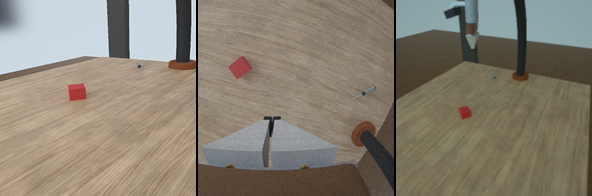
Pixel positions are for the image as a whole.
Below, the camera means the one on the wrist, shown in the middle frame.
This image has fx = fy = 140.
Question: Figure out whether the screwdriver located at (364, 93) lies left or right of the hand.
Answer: Pretty sure it's right.

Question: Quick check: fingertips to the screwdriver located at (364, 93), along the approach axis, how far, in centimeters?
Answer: 21.5 cm ahead.

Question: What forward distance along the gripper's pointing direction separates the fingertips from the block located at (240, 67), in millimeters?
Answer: About 204 mm, forward only.

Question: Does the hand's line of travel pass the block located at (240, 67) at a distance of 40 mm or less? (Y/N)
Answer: N

